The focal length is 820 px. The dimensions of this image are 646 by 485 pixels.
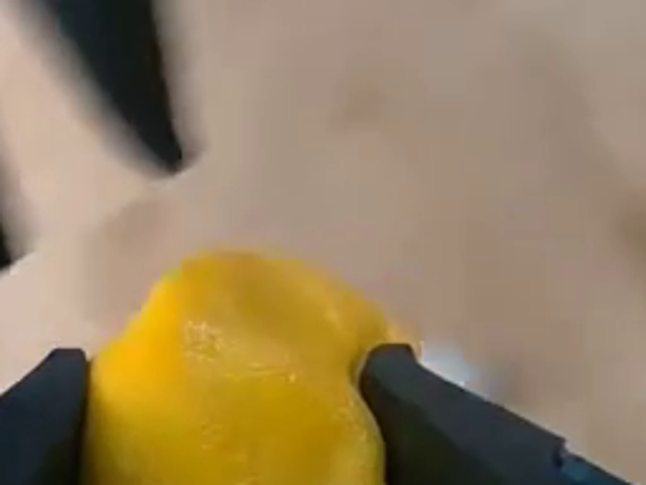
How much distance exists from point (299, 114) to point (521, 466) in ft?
0.770

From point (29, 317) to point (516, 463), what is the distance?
0.301 meters

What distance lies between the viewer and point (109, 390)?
0.290 ft

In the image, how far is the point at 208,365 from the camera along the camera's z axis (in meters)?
0.089

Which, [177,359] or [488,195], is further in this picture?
[488,195]

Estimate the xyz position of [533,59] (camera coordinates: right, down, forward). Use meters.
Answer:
(0.061, -0.055, 0.264)

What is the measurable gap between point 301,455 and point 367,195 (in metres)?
0.197

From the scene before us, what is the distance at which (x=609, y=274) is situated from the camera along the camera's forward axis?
0.777 feet

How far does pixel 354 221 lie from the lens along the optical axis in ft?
0.911

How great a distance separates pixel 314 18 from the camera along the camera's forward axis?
12.18 inches

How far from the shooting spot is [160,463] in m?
0.083

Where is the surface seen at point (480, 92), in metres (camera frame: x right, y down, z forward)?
(0.047, -0.046, 0.269)

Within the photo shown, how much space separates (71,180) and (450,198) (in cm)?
17.2

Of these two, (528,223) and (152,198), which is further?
(152,198)

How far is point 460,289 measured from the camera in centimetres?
25.5

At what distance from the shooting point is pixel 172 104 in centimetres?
12.7

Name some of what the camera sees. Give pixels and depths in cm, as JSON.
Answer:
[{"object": "yellow lemon", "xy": [233, 466], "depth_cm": 8.4}]

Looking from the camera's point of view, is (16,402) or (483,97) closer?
(16,402)
